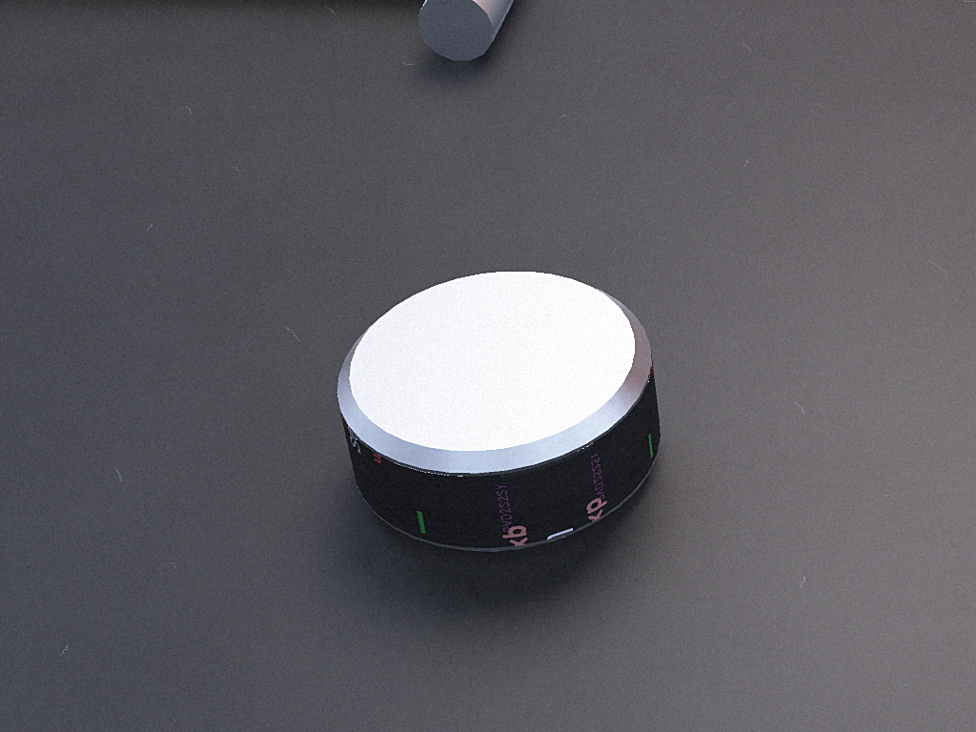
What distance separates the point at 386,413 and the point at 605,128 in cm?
19.3

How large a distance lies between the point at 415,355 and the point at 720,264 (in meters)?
0.12

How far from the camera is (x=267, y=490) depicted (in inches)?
26.83

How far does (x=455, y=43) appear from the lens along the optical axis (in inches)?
33.23

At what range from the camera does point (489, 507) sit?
634 millimetres

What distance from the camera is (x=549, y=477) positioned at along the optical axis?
63.1 cm

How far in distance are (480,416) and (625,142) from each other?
184mm

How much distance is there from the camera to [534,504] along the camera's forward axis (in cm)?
63.5

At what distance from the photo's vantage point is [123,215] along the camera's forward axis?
800 millimetres

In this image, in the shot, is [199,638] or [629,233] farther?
[629,233]

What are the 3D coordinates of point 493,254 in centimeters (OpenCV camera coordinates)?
(0.2, -3.4, 75.5)

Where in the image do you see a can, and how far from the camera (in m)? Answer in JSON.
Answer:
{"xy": [500, 411], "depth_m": 0.639}

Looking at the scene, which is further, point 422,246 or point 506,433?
point 422,246

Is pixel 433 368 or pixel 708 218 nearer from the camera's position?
pixel 433 368

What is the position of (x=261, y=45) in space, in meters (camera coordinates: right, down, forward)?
(-0.081, -0.114, 0.875)

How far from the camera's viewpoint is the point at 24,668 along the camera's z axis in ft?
2.09

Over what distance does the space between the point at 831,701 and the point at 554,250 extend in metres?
0.21

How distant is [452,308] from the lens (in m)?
0.68
